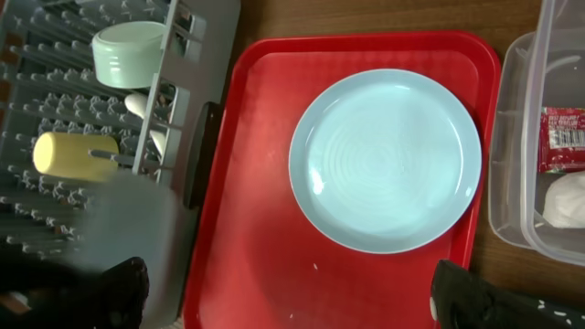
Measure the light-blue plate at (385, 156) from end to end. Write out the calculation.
Real size ≈ 18.6 cm
Opposite edges: (289, 161), (481, 161)
Apparent size = 481 − 289 = 192 px
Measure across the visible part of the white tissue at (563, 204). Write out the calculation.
Real size ≈ 3.8 cm
Opposite edges: (563, 176), (563, 228)
Apparent size = 228 − 176 = 52 px
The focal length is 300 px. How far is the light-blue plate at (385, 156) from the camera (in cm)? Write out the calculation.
Depth = focal length × real size / apparent size = 300 × 18.6 / 192 = 29.1 cm
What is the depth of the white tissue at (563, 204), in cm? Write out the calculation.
Depth = focal length × real size / apparent size = 300 × 3.8 / 52 = 21.9 cm
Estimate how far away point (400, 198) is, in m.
0.294
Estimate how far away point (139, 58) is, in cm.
35.0
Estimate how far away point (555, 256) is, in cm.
17.6
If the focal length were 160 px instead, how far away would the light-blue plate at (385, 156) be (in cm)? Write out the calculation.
Depth = focal length × real size / apparent size = 160 × 18.6 / 192 = 15.5 cm
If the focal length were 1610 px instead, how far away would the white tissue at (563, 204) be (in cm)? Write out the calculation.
Depth = focal length × real size / apparent size = 1610 × 3.8 / 52 = 117.7 cm
